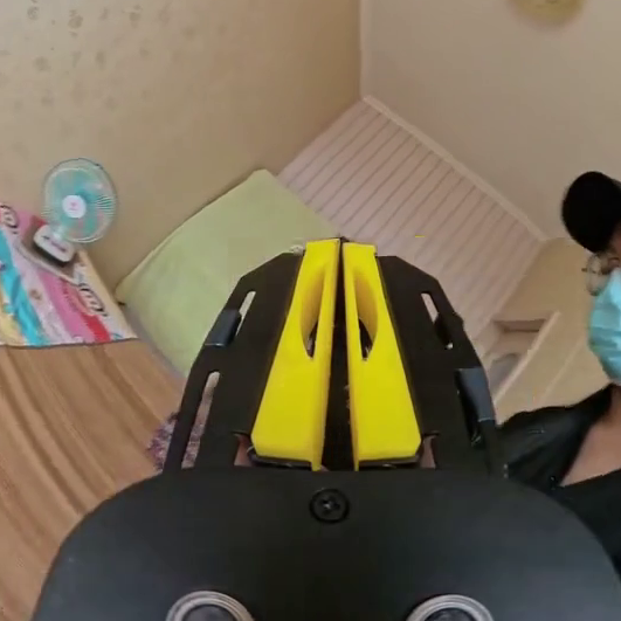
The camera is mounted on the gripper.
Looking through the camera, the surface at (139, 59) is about 1185 mm away.
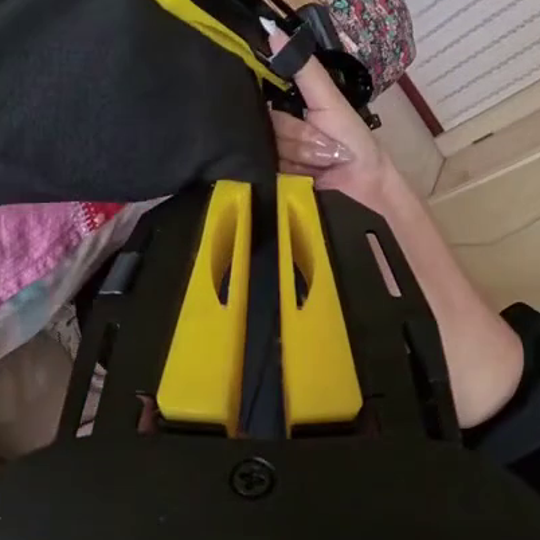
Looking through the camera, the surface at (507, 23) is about 1638 mm away.
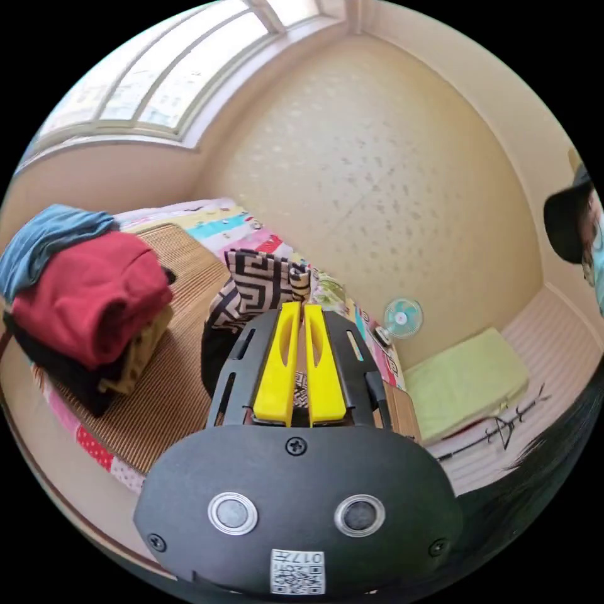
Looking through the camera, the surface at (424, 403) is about 1782 mm away.
